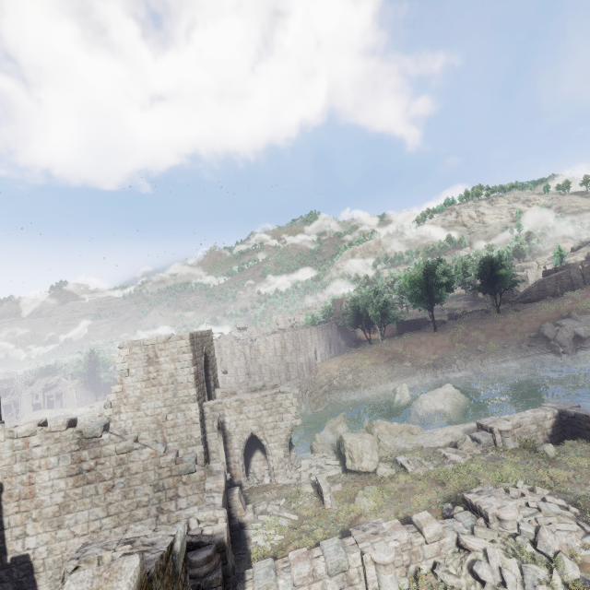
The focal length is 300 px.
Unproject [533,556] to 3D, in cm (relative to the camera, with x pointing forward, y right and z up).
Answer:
(907, 733, -804)

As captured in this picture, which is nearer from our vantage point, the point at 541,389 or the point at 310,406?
the point at 541,389

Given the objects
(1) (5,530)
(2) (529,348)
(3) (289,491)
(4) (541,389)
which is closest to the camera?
(1) (5,530)

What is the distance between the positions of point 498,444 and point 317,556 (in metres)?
12.3

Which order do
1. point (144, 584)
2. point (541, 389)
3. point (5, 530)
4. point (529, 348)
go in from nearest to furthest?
point (144, 584) < point (5, 530) < point (541, 389) < point (529, 348)

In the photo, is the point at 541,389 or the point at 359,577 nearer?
the point at 359,577

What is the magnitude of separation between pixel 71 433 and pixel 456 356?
44478 millimetres

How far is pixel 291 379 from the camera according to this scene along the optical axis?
145 feet

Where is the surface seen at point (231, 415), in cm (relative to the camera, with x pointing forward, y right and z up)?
(1877, -402, -765)

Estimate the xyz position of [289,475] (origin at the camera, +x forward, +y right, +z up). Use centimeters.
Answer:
(1853, -32, -1132)

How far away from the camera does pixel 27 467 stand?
39.3ft

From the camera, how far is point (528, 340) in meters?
40.7

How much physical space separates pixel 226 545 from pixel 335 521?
6461 mm

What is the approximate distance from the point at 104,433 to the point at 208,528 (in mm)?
6709

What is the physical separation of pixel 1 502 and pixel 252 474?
12981 mm

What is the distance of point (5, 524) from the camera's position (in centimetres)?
1163

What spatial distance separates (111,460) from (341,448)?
11.7 metres

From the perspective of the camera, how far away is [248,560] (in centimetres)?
1184

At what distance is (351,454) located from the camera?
16.3m

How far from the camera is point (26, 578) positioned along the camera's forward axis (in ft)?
37.9

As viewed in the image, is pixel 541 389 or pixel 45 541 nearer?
pixel 45 541

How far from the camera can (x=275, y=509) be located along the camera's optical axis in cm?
1420

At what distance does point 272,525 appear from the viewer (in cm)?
1319
